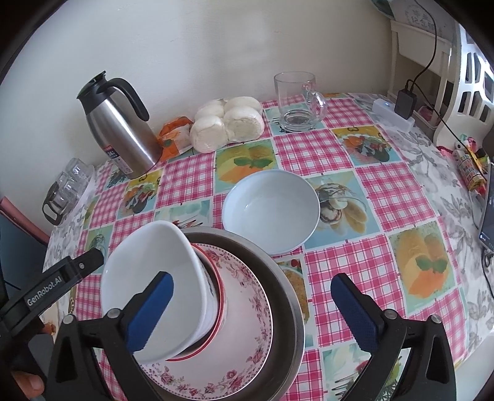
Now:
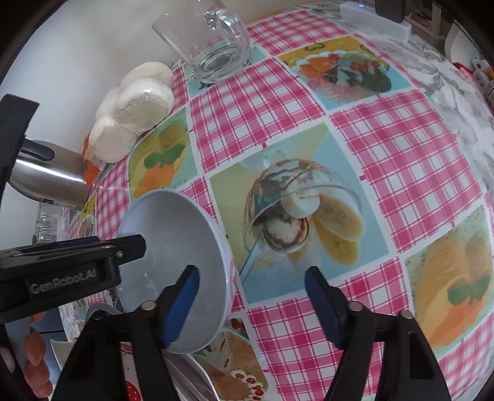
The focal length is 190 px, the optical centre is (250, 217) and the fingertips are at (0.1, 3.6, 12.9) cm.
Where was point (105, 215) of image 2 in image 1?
[177, 186]
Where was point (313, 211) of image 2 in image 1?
[344, 207]
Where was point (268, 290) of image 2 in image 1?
[318, 241]
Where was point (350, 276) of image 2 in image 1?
[361, 238]
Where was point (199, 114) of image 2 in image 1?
[282, 147]
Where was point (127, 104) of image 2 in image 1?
[240, 118]
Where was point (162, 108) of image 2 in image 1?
[256, 133]
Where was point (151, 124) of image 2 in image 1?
[242, 139]
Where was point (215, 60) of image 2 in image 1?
[292, 117]
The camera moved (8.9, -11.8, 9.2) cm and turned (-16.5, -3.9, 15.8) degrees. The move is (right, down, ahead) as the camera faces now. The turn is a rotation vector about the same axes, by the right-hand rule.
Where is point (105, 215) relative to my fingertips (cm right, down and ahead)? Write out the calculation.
Match in image 1: (177, 186)
Lens distortion: too large to triangulate
Depth: about 24.0 cm
Right of the camera: about -23.2 cm
Down from the camera: about -0.3 cm
From the fingertips = (right, down, depth) - fingertips = (-23.2, -0.3, 24.0) - (0.1, 3.6, 12.9) = (-23.3, -3.9, 11.1) cm
Between the fingers? no
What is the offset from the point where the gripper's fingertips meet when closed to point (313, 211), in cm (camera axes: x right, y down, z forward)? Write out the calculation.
Match in image 1: (344, 207)
Lens distortion: too large to triangulate
Depth: about 13.1 cm
Right of the camera: about 4.5 cm
Down from the camera: about -0.4 cm
From the fingertips = (right, down, depth) - fingertips = (4.5, -0.4, 13.1) - (0.1, 3.6, 12.9) = (4.4, -4.0, 0.2) cm
Between the fingers? no
